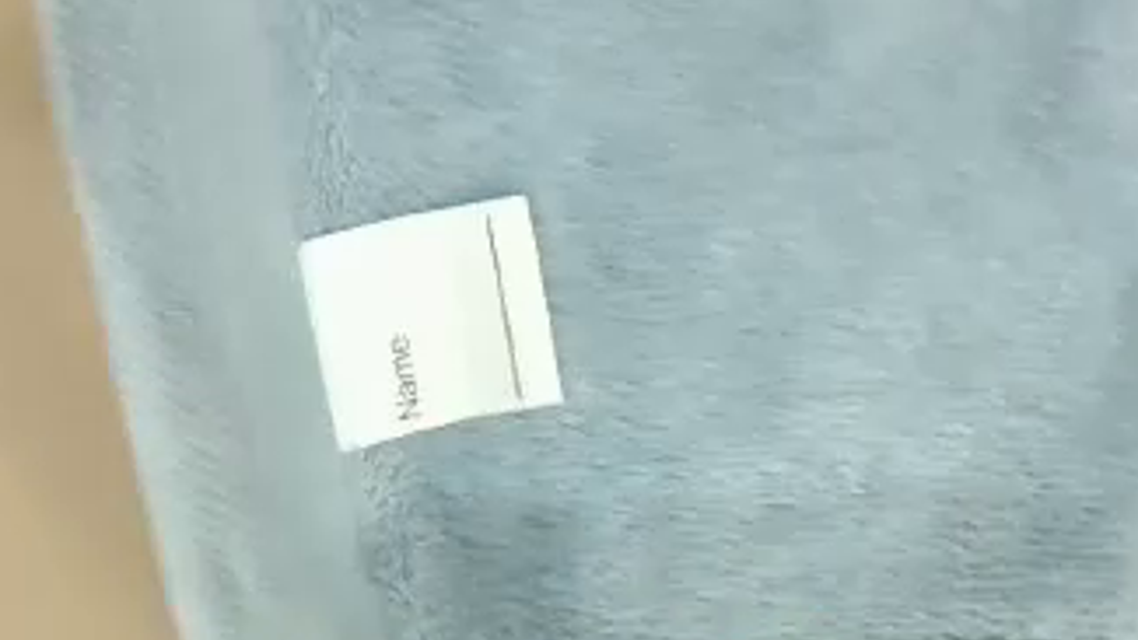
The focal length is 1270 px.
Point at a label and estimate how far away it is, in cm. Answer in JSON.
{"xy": [432, 320], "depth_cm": 18.8}
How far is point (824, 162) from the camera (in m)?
0.177
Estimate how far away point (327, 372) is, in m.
0.191
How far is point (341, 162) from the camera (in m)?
0.182
